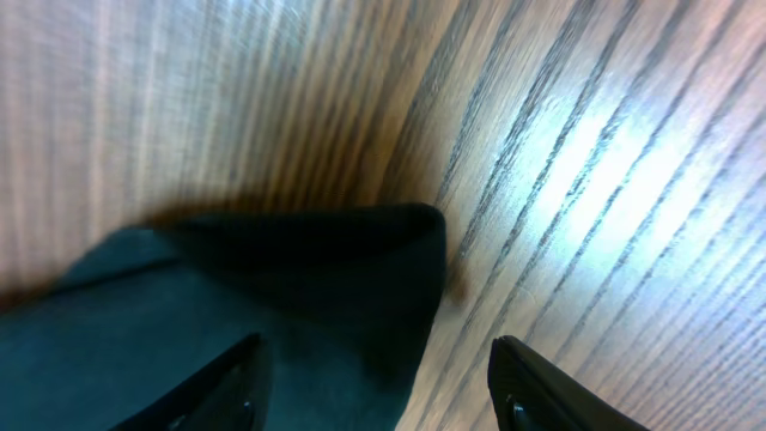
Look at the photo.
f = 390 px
Lining up with the dark fabric at x=323, y=281 — what's the left/right and up/down move for the gripper? [inches] Just the number. Positive means right and down. (-0.5, -0.6)
What is the remaining forward travel for the fingers to reach the dark fabric at x=323, y=281? [inches] Just the number. 0.3
